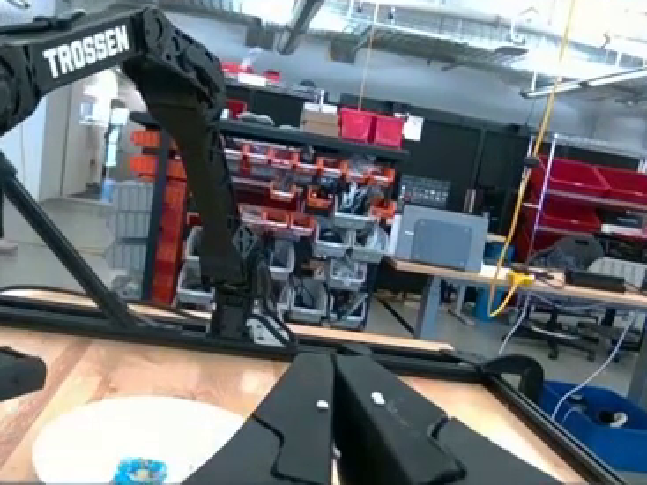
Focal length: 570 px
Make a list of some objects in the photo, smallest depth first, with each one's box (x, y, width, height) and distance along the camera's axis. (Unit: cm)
white round plate: [32, 397, 213, 88], 47.9 cm
gray metal box: [395, 205, 93, 67], 229.0 cm
red storage bin: [372, 115, 32, 33], 243.1 cm
black office chair: [515, 236, 90, 126], 278.3 cm
red storage bin: [529, 159, 81, 39], 346.4 cm
red storage bin: [524, 199, 77, 34], 352.4 cm

